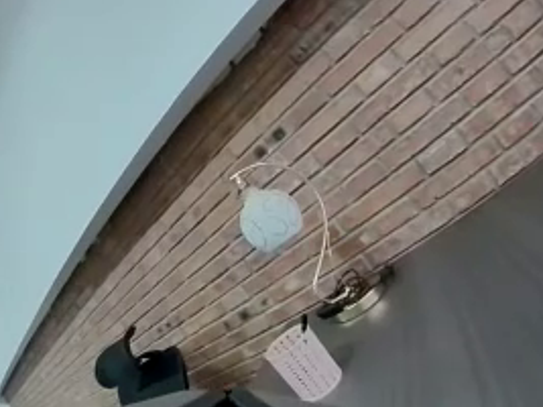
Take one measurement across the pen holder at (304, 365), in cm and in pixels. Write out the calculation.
Real size ≈ 8.5 cm
Opposite edges: (284, 381), (325, 347)
Size in pixels = √((325 - 284)² + (381 - 347)²) = 53 px
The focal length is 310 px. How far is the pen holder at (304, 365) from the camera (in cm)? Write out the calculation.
Distance = focal length × real size / size in pixels = 310 × 8.5 / 53 = 49.7 cm
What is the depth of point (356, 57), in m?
0.636
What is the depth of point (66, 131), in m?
0.946
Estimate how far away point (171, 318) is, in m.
1.158
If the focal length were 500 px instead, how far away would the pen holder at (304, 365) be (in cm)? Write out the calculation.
Distance = focal length × real size / size in pixels = 500 × 8.5 / 53 = 80.2 cm
